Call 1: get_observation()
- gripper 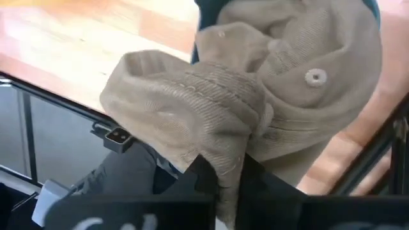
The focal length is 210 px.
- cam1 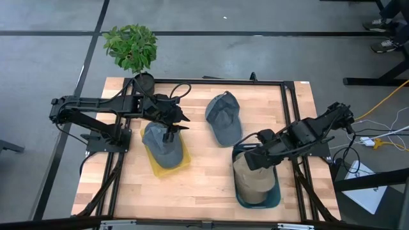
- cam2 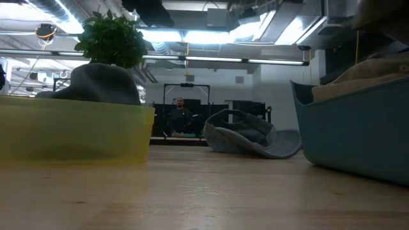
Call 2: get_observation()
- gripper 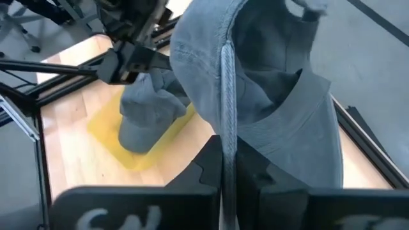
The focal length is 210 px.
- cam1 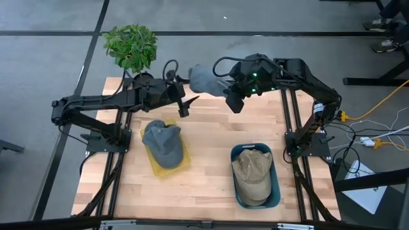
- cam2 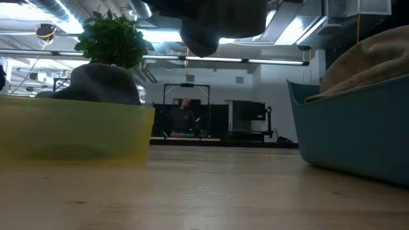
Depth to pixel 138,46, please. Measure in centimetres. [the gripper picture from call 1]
38.7

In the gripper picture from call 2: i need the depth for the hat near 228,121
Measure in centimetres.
8.4

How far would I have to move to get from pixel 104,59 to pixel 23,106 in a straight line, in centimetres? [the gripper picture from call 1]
33.3

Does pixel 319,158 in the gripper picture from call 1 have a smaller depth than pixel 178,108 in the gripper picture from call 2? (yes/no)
yes

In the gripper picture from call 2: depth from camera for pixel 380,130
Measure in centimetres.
127.8

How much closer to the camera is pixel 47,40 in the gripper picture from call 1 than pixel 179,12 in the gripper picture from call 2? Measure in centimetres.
28.0

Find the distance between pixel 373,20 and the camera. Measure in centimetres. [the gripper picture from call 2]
163.2

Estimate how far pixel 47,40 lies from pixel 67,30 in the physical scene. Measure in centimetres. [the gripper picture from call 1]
6.3

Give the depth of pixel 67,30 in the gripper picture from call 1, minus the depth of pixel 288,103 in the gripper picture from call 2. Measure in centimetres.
27.1

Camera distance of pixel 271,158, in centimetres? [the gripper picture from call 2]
13.2

